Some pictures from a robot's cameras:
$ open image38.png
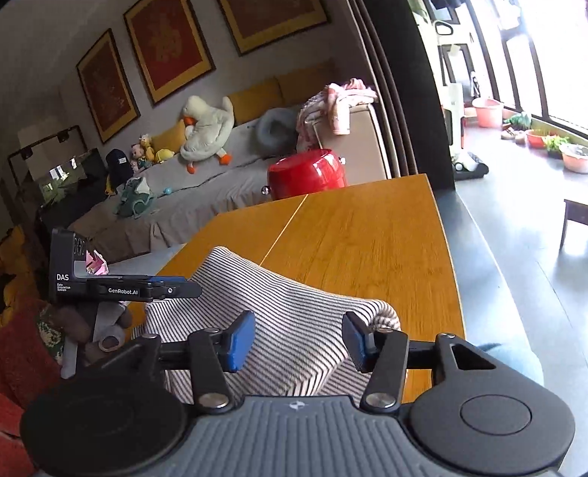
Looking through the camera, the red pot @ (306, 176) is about 3 ft away.
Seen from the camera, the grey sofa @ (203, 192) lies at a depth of 5 ft.
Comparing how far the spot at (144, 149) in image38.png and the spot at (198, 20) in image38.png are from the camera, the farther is the spot at (144, 149) in image38.png.
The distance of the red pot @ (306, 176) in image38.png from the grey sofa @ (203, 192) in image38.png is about 3 ft.
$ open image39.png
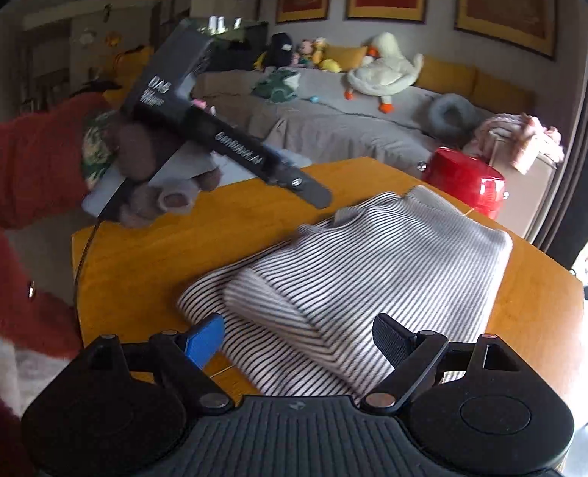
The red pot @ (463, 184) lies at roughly 2 ft from the camera.
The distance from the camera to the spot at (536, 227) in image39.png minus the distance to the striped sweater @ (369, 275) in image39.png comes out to 2 ft.
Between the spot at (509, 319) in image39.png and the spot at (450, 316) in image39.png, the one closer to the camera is the spot at (450, 316) in image39.png.
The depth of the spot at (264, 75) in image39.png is 7 ft.
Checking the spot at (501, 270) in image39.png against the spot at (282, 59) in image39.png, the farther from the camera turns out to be the spot at (282, 59) in image39.png.
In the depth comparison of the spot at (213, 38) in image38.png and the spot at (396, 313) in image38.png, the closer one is the spot at (396, 313) in image38.png.
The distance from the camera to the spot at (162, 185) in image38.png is 7 ft.
